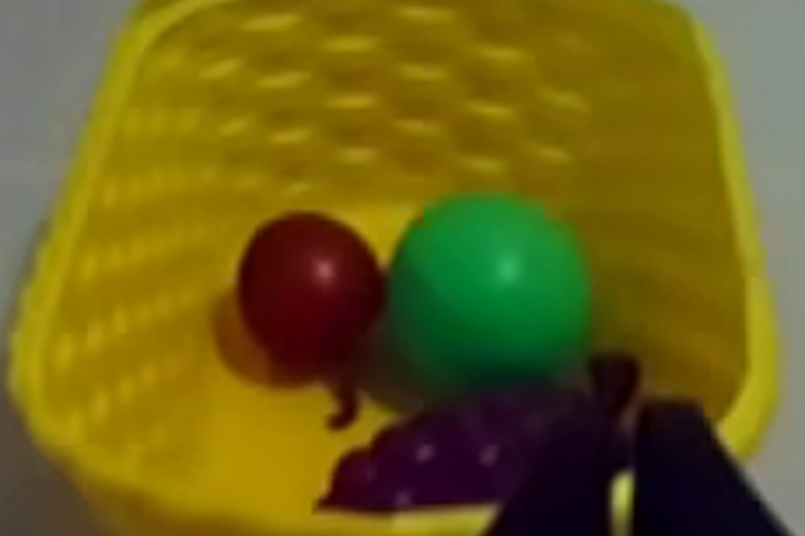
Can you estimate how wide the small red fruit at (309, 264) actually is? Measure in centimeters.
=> Approximately 5cm.
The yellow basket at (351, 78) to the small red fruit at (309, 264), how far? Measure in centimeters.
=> That's roughly 8cm.
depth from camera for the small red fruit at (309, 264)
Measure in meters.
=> Maybe 0.42m.
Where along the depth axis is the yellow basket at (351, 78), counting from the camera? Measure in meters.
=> Roughly 0.47m from the viewpoint.
